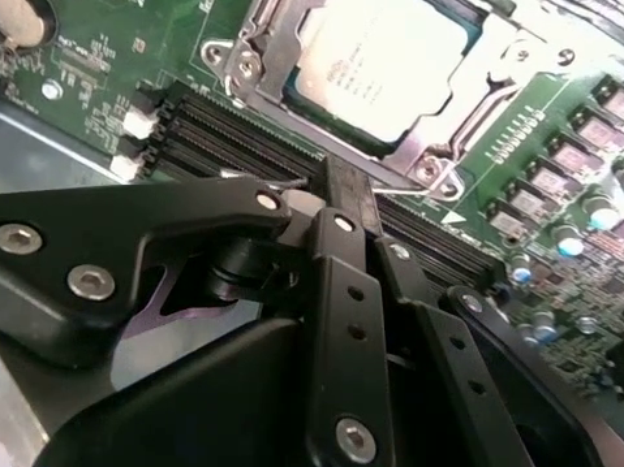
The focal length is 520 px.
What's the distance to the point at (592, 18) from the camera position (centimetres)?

about 14.3 centimetres

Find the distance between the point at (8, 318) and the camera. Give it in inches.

about 2.6 inches

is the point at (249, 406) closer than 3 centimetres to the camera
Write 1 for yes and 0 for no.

0

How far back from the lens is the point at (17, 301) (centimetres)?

about 6.5 centimetres

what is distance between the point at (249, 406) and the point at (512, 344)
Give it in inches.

about 2.5 inches

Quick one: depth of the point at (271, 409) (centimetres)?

about 7.1 centimetres

